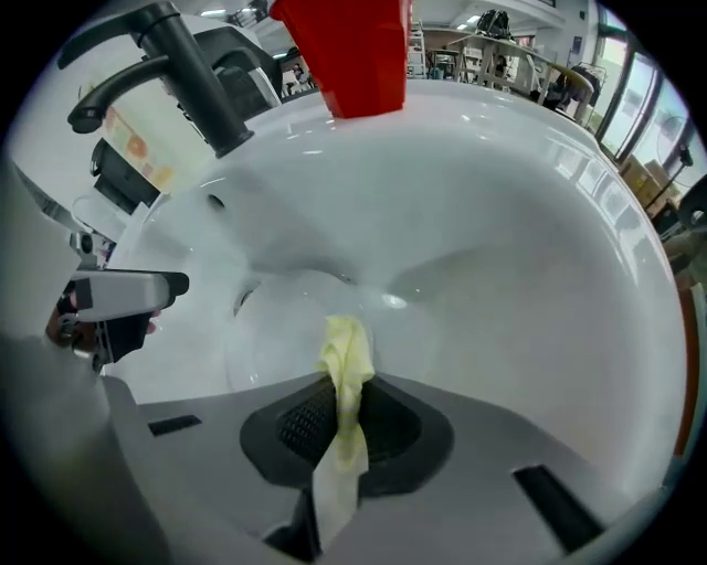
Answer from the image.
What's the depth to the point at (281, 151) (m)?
0.081
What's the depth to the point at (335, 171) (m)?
0.081
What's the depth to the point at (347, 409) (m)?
0.092
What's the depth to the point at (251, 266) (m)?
0.200
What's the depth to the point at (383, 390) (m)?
0.078
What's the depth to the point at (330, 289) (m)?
0.160
